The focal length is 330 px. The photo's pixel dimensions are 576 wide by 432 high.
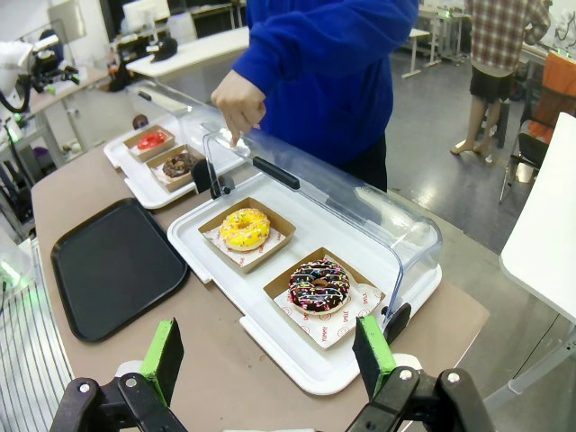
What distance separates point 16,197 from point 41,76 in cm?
104.5

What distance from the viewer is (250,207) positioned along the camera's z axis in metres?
0.66

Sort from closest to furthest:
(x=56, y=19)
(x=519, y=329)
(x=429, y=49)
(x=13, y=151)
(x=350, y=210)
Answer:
1. (x=350, y=210)
2. (x=519, y=329)
3. (x=13, y=151)
4. (x=56, y=19)
5. (x=429, y=49)

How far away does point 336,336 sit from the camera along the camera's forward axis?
1.447 feet

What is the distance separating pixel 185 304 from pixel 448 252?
1444mm

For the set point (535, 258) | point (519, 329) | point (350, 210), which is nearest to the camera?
point (350, 210)

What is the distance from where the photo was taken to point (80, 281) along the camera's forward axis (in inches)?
22.50

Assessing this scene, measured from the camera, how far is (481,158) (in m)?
2.19

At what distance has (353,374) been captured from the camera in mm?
388

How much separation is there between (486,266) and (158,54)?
2.32 metres

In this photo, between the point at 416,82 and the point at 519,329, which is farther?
the point at 416,82

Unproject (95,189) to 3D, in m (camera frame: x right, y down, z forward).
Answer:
(-0.541, -0.093, 0.801)

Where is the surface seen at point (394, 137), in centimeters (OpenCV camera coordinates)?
(85.9, -69.1, 247.4)

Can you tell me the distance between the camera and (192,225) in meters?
0.64

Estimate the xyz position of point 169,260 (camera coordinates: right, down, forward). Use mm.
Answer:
(-228, 73, 594)

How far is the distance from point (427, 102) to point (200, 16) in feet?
9.04

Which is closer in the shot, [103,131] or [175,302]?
[175,302]

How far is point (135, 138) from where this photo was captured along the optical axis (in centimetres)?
94.5

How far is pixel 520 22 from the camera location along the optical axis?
1229mm

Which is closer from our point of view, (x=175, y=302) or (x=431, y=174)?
(x=175, y=302)

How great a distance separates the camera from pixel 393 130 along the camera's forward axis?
2563mm

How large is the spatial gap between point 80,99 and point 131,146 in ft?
8.05

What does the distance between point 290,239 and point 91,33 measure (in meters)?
3.89
